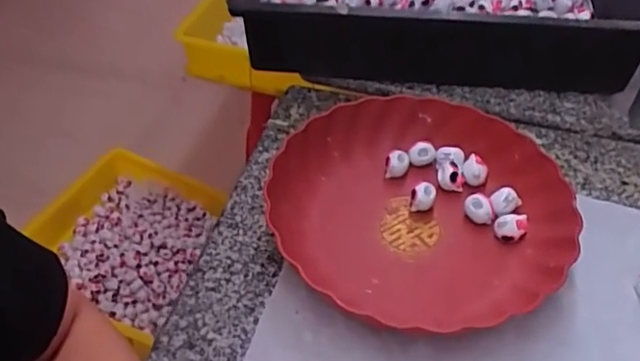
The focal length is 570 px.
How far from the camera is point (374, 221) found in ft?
1.618

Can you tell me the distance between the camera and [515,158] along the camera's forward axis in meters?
0.514

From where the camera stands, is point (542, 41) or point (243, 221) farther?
point (542, 41)

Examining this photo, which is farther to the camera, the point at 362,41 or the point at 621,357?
the point at 362,41

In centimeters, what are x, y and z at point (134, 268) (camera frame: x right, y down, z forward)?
(-37.6, 17.9, 114.9)

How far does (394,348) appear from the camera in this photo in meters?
0.414

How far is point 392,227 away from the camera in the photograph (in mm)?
488

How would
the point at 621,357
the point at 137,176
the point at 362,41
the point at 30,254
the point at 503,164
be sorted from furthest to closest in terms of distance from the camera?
the point at 137,176, the point at 362,41, the point at 503,164, the point at 621,357, the point at 30,254

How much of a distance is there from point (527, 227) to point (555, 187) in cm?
4.0

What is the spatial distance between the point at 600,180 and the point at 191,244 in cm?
91.4

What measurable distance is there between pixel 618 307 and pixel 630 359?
0.046 metres

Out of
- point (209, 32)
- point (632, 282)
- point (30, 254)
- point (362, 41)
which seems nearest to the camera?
point (30, 254)

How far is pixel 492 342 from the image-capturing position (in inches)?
16.50

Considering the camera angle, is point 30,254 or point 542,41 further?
point 542,41

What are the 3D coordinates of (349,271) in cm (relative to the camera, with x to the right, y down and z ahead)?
(2.4, 7.4, 45.9)

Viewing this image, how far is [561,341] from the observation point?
0.424m

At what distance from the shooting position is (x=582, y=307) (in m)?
0.445

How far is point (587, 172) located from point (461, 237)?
158mm

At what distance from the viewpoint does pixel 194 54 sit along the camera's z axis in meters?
1.043

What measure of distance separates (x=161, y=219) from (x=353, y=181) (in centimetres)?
85.7

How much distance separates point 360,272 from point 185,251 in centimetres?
84.9

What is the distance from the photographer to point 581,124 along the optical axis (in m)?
0.591

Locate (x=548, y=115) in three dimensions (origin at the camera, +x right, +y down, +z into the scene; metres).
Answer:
(0.243, -0.069, 0.602)
